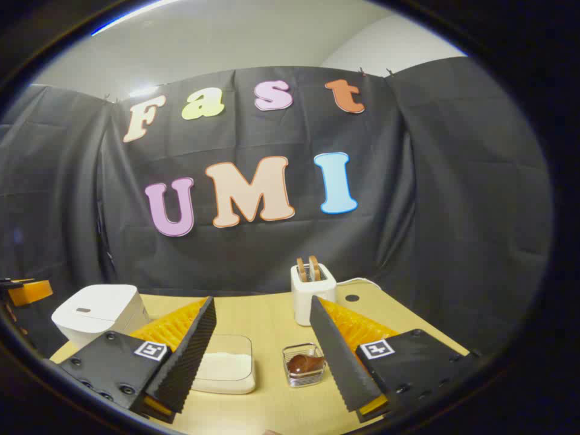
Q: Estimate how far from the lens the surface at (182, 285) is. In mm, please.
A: Roughly 781 millimeters.
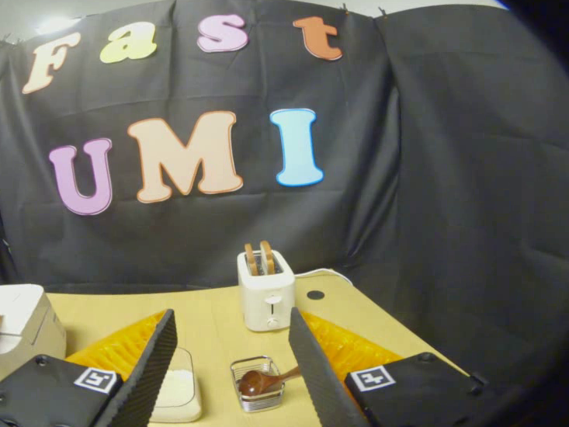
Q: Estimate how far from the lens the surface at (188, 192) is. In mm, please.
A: Roughly 773 millimeters.
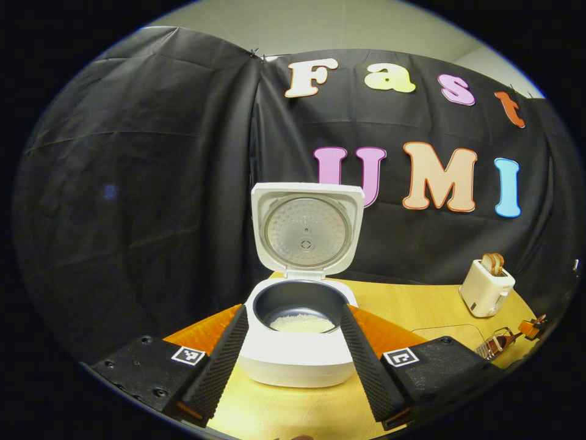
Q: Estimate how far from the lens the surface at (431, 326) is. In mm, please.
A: Roughly 366 millimeters.
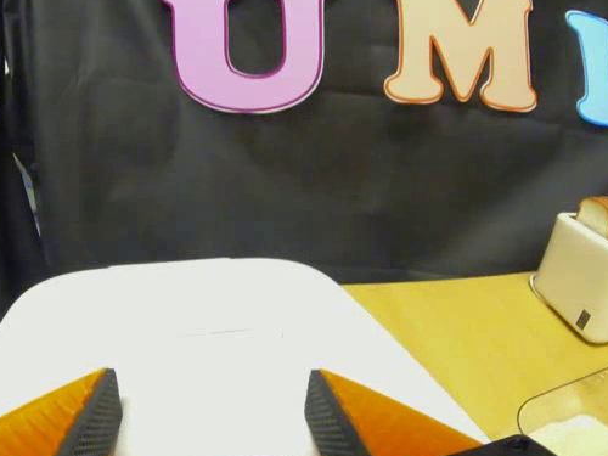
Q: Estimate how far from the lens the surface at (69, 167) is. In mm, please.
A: Roughly 544 millimeters.
